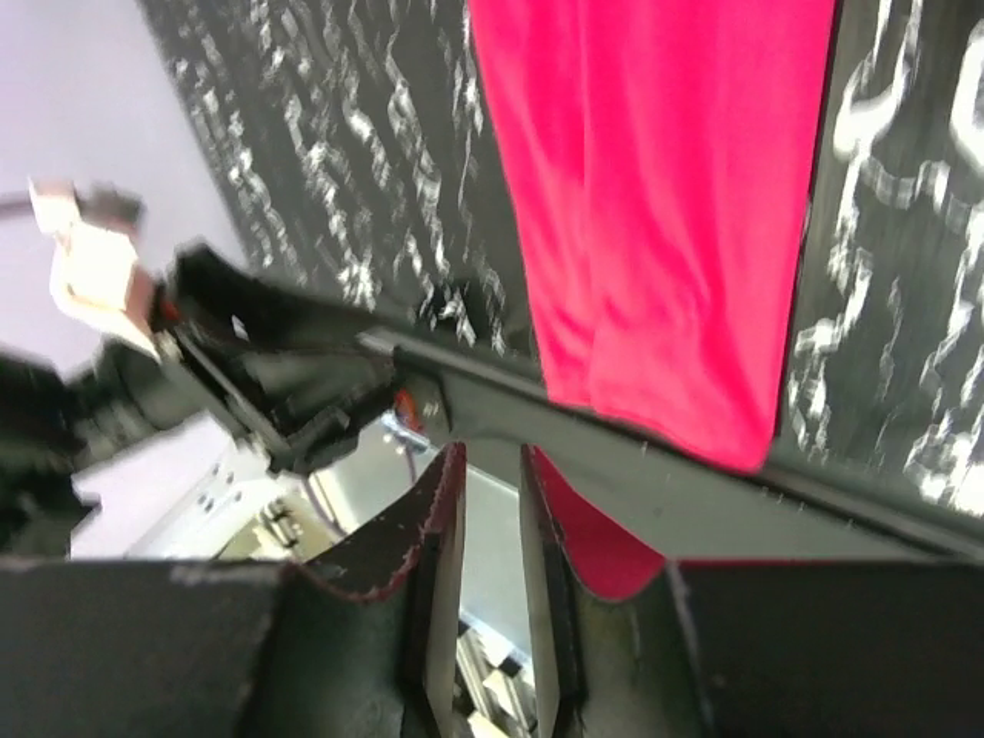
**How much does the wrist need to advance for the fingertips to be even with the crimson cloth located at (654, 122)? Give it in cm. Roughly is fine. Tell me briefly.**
20 cm forward.

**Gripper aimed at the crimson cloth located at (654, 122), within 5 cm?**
No

